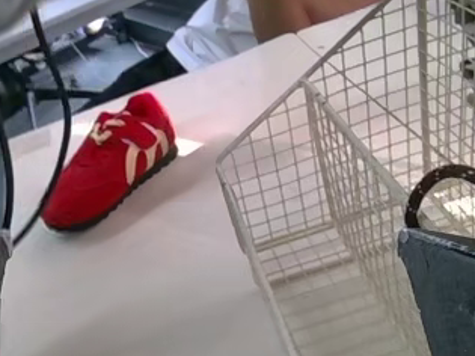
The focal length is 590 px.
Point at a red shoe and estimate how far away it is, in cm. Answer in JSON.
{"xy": [128, 147], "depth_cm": 54.8}
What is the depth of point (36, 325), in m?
0.464
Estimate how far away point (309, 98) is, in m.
0.344
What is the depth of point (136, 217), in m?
0.540
